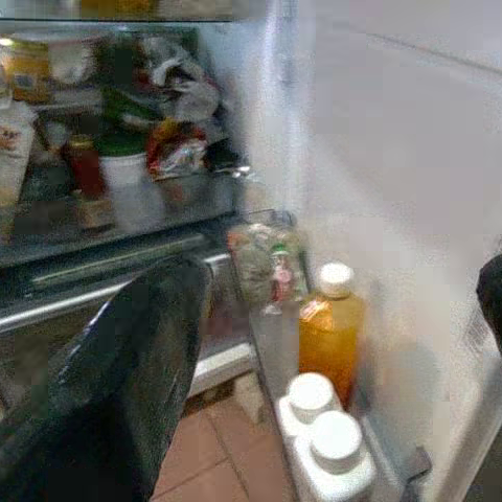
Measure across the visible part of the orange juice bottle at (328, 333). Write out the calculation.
Physical size ≈ 5.8 cm
Edges: (299, 332), (361, 336)
Apparent size = √((361 - 299)² + (336 - 332)²) = 62 px
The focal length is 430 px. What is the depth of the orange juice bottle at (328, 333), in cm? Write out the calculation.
Distance = focal length × physical size / apparent size = 430 × 5.8 / 62 = 40.2 cm
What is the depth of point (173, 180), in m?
0.780
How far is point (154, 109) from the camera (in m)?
0.773
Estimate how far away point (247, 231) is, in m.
0.627
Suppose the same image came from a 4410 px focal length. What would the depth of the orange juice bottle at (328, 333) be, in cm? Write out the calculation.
Distance = focal length × physical size / apparent size = 4410 × 5.8 / 62 = 412.5 cm
